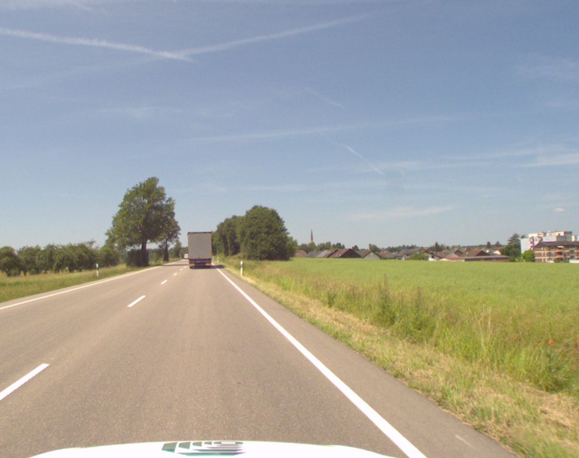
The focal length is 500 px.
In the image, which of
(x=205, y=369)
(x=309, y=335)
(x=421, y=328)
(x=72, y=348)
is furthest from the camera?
(x=421, y=328)

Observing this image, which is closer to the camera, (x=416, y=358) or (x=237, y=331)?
(x=416, y=358)

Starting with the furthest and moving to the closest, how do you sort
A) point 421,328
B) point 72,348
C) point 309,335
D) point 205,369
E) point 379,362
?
point 421,328, point 309,335, point 72,348, point 379,362, point 205,369

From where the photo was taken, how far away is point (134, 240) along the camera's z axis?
7032cm

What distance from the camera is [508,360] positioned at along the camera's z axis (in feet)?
25.9

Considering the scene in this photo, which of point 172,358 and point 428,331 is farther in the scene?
point 428,331

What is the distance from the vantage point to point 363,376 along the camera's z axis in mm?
6419

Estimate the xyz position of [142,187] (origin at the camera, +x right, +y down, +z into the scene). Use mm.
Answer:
(-22536, -6250, 73182)

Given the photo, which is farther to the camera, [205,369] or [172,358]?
[172,358]

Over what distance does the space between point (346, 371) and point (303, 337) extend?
8.86 ft

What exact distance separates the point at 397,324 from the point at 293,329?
2.83m

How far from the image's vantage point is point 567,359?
24.4ft

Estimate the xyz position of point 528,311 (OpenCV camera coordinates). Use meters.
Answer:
(5.04, 1.80, 12.02)

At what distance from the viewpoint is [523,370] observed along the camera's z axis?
24.6ft

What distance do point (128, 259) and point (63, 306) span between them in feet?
203

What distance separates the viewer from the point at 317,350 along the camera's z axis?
7979 mm

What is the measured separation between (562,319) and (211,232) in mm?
44059

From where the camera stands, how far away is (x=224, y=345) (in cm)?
839

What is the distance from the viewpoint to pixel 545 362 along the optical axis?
23.8ft

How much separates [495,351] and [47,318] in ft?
31.7

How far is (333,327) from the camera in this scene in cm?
1026

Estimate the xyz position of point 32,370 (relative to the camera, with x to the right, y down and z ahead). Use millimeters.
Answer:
(-3440, 1859, 6103)

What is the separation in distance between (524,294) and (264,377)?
37.2ft
